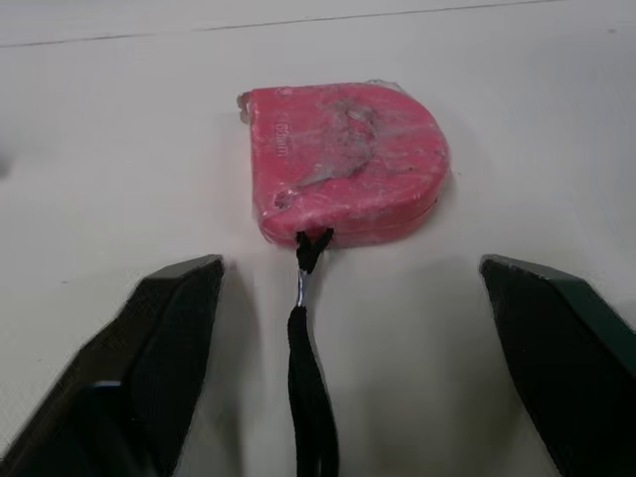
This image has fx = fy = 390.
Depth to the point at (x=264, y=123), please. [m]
0.120
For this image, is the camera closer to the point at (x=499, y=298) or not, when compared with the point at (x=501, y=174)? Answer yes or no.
yes
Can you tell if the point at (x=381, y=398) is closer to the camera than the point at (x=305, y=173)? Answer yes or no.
yes
